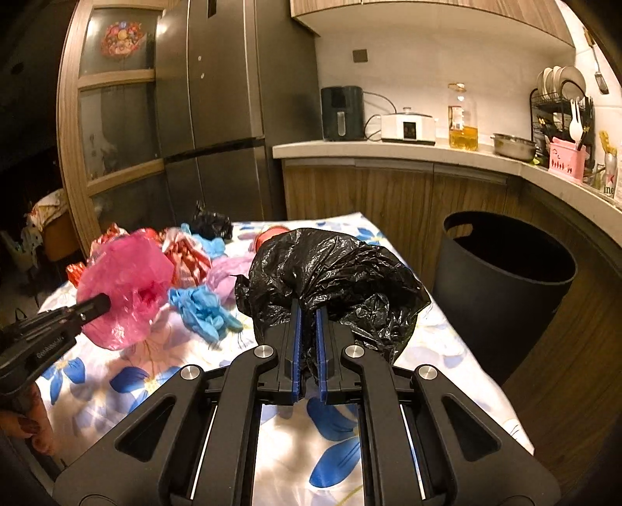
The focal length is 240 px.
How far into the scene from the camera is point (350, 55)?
1.038 metres

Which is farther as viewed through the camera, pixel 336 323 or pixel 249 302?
pixel 249 302

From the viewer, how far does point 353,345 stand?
82 millimetres

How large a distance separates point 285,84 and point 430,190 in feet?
2.586

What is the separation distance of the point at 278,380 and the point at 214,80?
1.072m

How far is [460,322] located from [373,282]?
0.192m

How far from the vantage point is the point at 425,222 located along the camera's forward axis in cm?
80.2

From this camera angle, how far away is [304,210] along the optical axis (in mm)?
1014

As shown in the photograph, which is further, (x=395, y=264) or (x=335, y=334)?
(x=395, y=264)

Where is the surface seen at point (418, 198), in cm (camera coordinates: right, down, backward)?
(39.7, -17.8, -78.1)

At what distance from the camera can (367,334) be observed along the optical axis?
120 mm

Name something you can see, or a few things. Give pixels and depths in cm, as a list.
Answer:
- crumpled black plastic bag (334,273): 12.6 cm
- black trash bin (502,281): 17.3 cm
- kitchen counter (409,151): 70.9 cm

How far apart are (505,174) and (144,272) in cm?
96.9

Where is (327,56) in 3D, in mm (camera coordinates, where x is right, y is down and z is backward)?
(114, -1167, -1093)

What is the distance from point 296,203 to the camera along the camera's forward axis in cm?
101.6

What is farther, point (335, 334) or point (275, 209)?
point (275, 209)

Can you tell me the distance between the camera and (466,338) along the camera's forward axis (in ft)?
0.738

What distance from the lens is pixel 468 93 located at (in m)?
0.747
